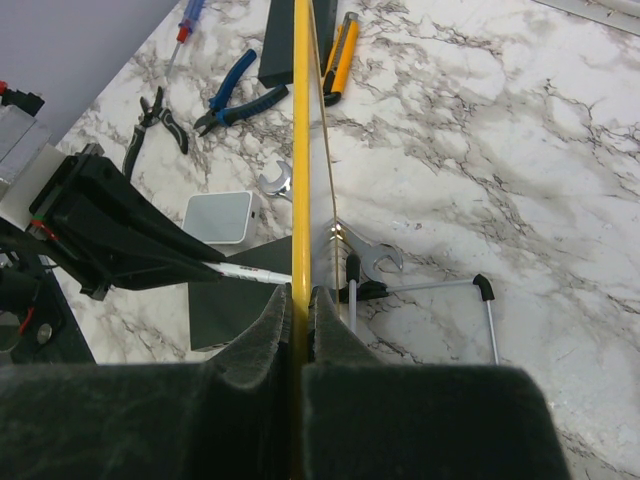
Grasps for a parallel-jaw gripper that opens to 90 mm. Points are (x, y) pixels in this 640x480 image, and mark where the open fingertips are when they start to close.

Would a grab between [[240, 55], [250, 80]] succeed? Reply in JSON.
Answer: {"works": true}

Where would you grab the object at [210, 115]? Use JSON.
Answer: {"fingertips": [[233, 61], [244, 90]]}

